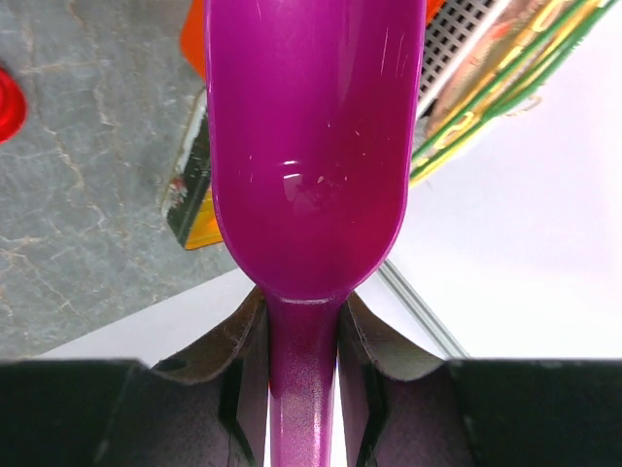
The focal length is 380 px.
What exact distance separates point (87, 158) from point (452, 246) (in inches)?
24.09

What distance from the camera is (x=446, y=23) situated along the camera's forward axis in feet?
1.14

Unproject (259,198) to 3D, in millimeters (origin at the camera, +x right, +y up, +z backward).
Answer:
(-14, 10, -105)

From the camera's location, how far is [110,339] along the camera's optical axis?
554 mm

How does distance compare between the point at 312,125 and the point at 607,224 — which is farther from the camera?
the point at 607,224

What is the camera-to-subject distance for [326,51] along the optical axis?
94 mm

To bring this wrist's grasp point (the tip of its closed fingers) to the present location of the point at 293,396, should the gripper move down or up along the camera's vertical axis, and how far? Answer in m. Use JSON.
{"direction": "down", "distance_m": 0.032}

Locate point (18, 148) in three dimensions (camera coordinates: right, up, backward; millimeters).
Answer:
(-204, 60, -264)

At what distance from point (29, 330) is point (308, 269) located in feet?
1.56

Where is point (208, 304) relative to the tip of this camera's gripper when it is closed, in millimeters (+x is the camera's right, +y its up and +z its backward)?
(-169, -97, -495)

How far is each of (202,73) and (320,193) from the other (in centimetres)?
21.9

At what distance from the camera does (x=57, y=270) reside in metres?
0.39

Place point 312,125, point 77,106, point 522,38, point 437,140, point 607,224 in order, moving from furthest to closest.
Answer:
point 607,224 → point 437,140 → point 522,38 → point 77,106 → point 312,125

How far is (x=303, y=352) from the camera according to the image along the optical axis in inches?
4.67

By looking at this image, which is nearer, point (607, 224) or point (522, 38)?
point (522, 38)

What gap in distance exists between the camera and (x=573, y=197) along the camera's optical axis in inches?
21.37

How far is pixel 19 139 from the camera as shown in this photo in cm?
26.0

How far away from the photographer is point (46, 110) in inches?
10.03

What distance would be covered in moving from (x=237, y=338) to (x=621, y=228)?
61.4 cm

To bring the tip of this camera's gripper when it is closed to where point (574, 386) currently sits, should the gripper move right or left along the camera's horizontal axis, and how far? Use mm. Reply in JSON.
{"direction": "right", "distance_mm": 25}

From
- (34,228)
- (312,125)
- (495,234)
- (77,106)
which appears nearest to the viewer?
(312,125)

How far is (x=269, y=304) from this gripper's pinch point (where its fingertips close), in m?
0.04

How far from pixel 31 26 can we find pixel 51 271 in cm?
25.4

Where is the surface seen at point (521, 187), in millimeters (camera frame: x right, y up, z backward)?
(332, 74, -590)

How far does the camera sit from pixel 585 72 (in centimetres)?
48.9

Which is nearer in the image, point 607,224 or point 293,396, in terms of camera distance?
point 293,396

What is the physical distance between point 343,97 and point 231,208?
0.138ft
